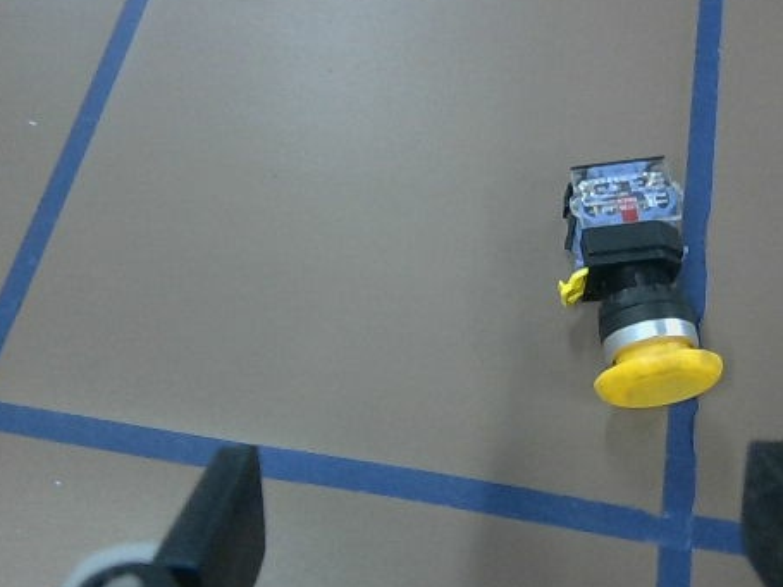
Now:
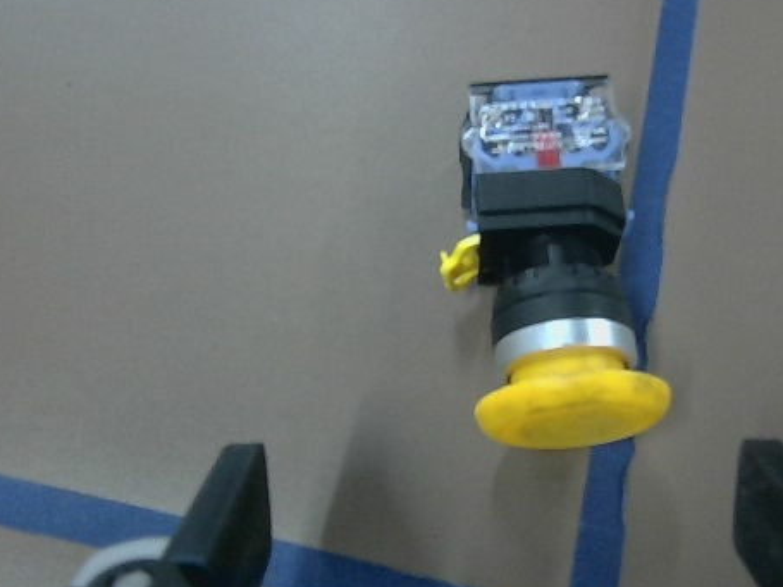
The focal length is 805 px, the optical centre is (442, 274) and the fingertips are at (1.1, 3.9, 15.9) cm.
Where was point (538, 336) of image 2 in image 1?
[634, 332]
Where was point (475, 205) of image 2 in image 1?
[581, 249]
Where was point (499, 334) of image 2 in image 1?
[606, 333]
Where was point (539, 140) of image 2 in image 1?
[622, 203]
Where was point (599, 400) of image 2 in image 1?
[680, 368]
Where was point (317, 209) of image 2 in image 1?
[463, 254]
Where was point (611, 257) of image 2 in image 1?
[675, 277]
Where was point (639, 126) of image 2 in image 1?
[683, 183]
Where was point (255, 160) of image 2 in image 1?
[414, 224]
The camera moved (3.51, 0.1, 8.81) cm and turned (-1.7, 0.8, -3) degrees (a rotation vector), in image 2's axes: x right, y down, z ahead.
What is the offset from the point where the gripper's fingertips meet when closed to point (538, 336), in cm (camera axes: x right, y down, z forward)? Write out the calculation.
Match in image 1: (634, 332)
Lens distortion: small
With the camera's turn undone = (634, 332) rotated by (1.7, -0.8, 3) degrees = (619, 318)
Shift in x = 619 - 538 = 81 px
Pixels from centre = 619 - 442 = 177 px
Depth = (focal length × move right - pixels from centre × move ahead) / shift = (805 × 3.51 - 177 × 8.81) / 81 = (2825.55 - 1559.37) / 81 = 1266.18 / 81 = 15.6 cm
Right of the camera = (x - centre x) × depth / focal length = (538 - 442) × 15.6 / 805 = 1.9 cm
Down from the camera = (y - centre y) × depth / focal length = (336 - 274) × 15.6 / 805 = 1.2 cm
Offset = (right, down, depth) - fingertips = (1.9, 1.2, 15.6) - (1.1, 3.9, 15.9) = (0.8, -2.7, -0.3) cm
If I closed now, would that point be between the fingertips? no
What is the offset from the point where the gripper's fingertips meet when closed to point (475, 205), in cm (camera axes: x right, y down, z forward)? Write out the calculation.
Match in image 1: (581, 249)
Lens distortion: small
With the camera's turn undone = (581, 249) rotated by (1.7, -0.8, 3) degrees = (571, 232)
Shift in x = 571 - 475 = 96 px
Pixels from centre = 571 - 442 = 129 px
Depth = (focal length × move right - pixels from centre × move ahead) / shift = (805 × 3.51 - 129 × 8.81) / 96 = (2825.55 - 1136.49) / 96 = 1689.06 / 96 = 17.6 cm
Right of the camera = (x - centre x) × depth / focal length = (475 - 442) × 17.6 / 805 = 0.7 cm
Down from the camera = (y - centre y) × depth / focal length = (205 - 274) × 17.6 / 805 = -1.5 cm
Offset = (right, down, depth) - fingertips = (0.7, -1.5, 17.6) - (1.1, 3.9, 15.9) = (-0.4, -5.4, 1.7) cm
If I closed now, would that point be between the fingertips? no
